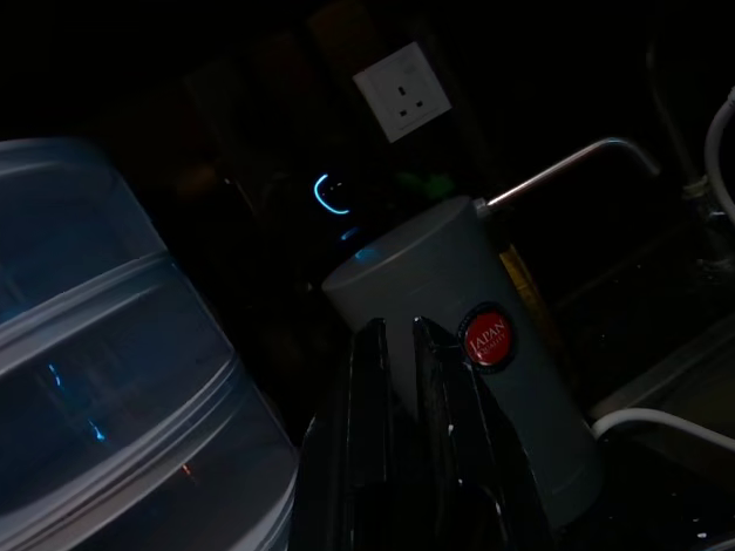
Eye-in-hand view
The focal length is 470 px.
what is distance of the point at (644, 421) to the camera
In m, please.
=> About 0.428m.
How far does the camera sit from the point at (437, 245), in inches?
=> About 12.5in.
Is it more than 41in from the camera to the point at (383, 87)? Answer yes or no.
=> No.
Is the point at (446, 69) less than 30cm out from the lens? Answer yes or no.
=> No.
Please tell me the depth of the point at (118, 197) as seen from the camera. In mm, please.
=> About 371mm.
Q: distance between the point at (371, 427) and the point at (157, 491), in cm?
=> About 28.4cm.
